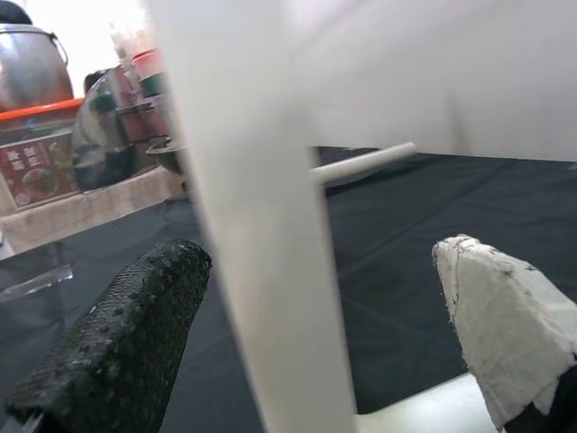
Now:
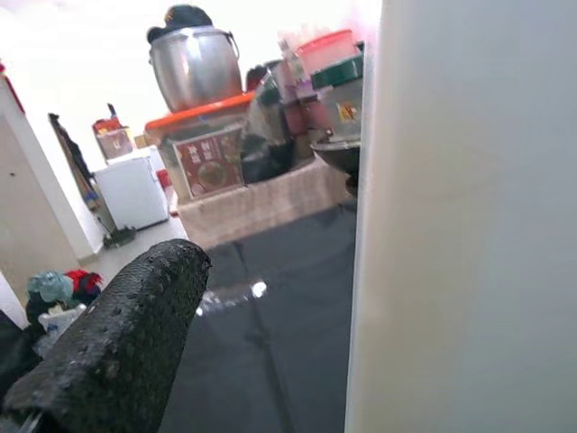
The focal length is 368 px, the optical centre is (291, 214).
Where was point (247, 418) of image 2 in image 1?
[25, 373]
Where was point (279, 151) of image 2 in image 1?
[117, 157]
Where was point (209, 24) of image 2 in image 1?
[27, 23]
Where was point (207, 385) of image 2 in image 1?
out of view
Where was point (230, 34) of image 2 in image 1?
[53, 36]
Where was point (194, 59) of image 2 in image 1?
[8, 58]
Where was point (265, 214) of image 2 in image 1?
[106, 219]
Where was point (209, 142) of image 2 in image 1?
[34, 148]
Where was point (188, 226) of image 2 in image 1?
[13, 238]
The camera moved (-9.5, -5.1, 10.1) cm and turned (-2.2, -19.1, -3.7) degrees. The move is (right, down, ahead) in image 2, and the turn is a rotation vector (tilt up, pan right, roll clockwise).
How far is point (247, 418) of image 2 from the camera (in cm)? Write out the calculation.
Same point in image 1: (25, 373)
Lens distortion: small
Corrected for the turn = (25, 373) rotated by (2.2, 19.1, 3.7) degrees = (175, 322)
Parallax in y = 322 - 418 = -96 px
Pixels from centre = 322 - 214 = 108 px
Depth = (focal length * move down - pixels from centre * move ahead) / parallax = (368 * (-5.1) - 108 * 10.1) / (-96) = (-1876.8 - 1090.8) / (-96) = -2967.6 / (-96) = 30.9 cm
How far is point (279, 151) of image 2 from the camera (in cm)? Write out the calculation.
Same point in image 1: (117, 157)
Lens distortion: small
Corrected for the turn = (117, 157) rotated by (2.2, 19.1, 3.7) degrees = (254, 142)
Parallax in x = 254 - 279 = -25 px
Pixels from centre = 254 - 291 = -37 px
Depth = (focal length * move right - pixels from centre * move ahead) / parallax = (368 * (-9.5) - (-37) * 10.1) / (-25) = (-3496 - (-373.7)) / (-25) = -3122.3 / (-25) = 124.9 cm
